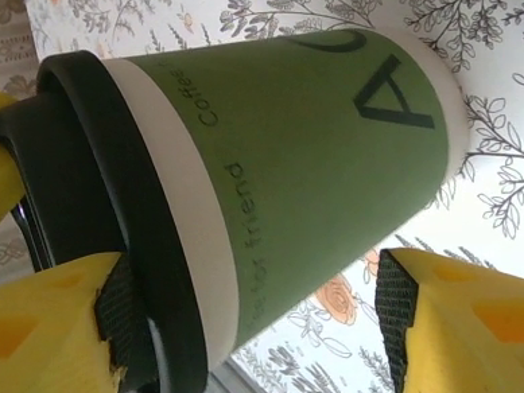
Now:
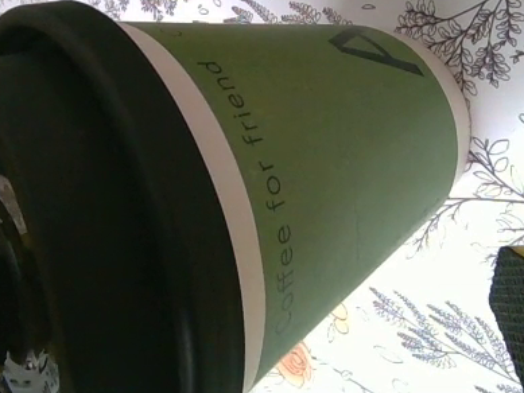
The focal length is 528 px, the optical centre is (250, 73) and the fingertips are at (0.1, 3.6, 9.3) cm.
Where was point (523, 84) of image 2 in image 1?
[514, 45]
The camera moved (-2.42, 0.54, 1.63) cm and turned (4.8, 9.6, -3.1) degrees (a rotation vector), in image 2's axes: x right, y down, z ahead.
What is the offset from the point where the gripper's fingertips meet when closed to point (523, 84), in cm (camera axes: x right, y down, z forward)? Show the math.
Match in image 1: (514, 45)
Lens distortion: small
With the camera's turn undone = (514, 45) rotated by (-4.8, -9.6, 3.1) degrees = (411, 101)
Shift in x = 411 - 523 = -112 px
Pixels from centre = 411 - 250 = 161 px
Depth = (focal length × move right - pixels from centre × move ahead) / shift = (528 × (-2.42) - 161 × 1.63) / (-112) = (-1277.76 - 262.43) / (-112) = -1540.19 / (-112) = 13.8 cm
Right of the camera = (x - centre x) × depth / focal length = (523 - 250) × 13.8 / 528 = 7.1 cm
Down from the camera = (y - centre y) × depth / focal length = (84 - 73) × 13.8 / 528 = 0.3 cm
Offset = (right, down, depth) - fingertips = (7.1, 0.3, 13.8) - (0.1, 3.6, 9.3) = (7.0, -3.3, 4.5) cm
Would closing now pinch that exact spot? no
